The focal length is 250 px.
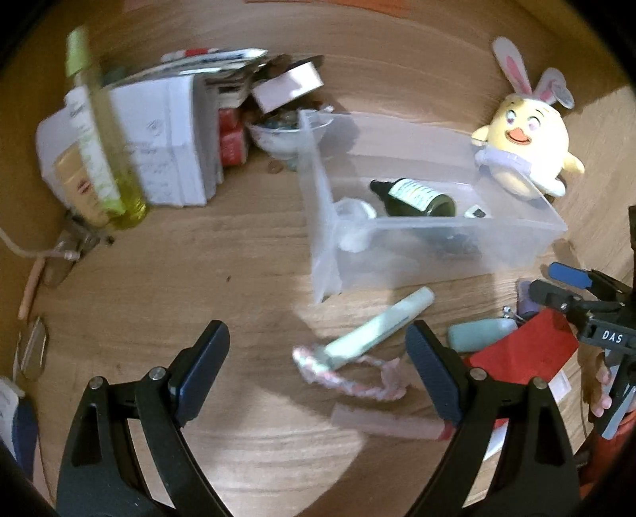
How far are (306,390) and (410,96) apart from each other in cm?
40.0

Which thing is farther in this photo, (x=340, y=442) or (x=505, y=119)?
(x=505, y=119)

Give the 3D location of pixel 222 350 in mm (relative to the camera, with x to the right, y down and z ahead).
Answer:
(-42, 41, 96)

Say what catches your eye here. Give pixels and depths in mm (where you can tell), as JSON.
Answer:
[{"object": "pink stick", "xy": [390, 424], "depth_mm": 110}, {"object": "dark green bottle", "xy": [417, 196], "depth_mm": 180}, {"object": "pale green tube", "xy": [378, 329], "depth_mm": 143}, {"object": "teal container", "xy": [481, 335], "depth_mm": 145}, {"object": "tape roll", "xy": [353, 210]}, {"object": "pink braided cord", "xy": [349, 375]}]

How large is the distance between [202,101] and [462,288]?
280 mm

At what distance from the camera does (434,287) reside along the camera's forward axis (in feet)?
0.61

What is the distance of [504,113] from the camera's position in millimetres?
258

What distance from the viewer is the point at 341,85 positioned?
28.4cm

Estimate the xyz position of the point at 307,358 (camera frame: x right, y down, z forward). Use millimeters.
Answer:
(-5, 52, 119)

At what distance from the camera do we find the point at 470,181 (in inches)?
11.59

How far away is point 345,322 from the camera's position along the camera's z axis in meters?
0.16

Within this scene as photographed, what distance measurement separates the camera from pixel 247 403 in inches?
4.85

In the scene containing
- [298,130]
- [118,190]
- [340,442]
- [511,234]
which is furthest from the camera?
[298,130]

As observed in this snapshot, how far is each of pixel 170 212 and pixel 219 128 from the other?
4.04 inches

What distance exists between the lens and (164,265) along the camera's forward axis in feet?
0.59

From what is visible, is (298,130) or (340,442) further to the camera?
(298,130)

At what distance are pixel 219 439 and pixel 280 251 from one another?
14.9cm

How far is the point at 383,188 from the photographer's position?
8.79 inches
